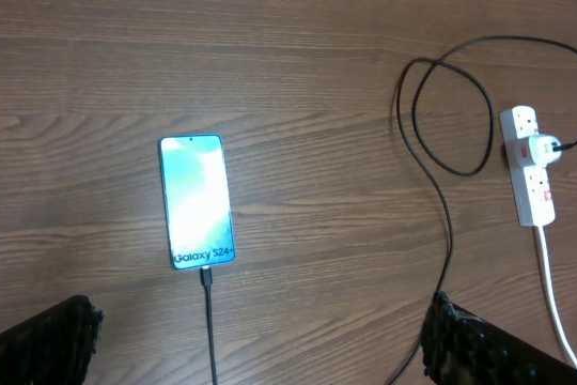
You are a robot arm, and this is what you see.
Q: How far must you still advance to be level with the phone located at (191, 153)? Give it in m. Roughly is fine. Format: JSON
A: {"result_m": 0.32}
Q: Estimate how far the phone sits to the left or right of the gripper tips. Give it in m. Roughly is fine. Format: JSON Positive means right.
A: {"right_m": -0.09}
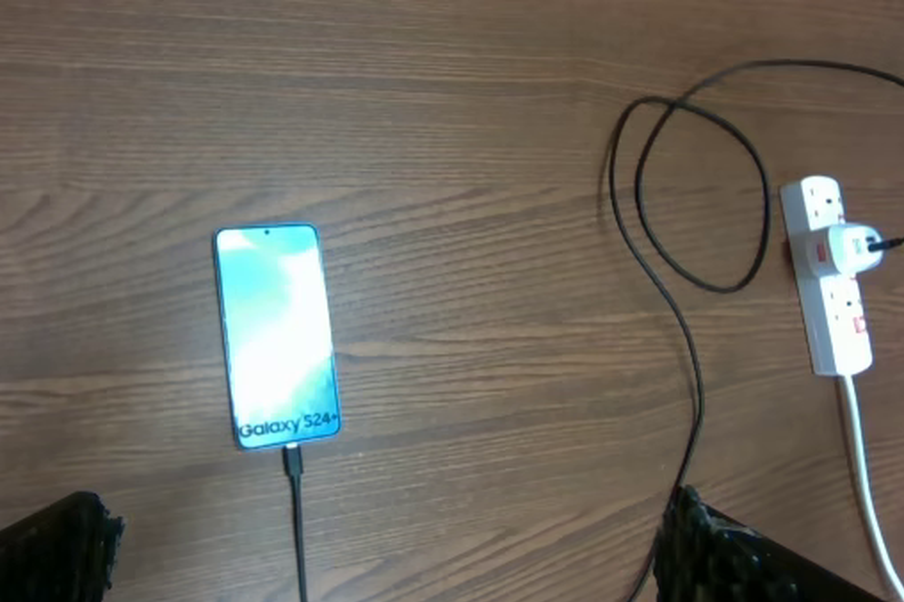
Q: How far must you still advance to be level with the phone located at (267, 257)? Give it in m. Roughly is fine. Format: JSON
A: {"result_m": 0.32}
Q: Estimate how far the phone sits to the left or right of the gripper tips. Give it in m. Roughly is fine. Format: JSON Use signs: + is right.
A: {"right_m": -0.09}
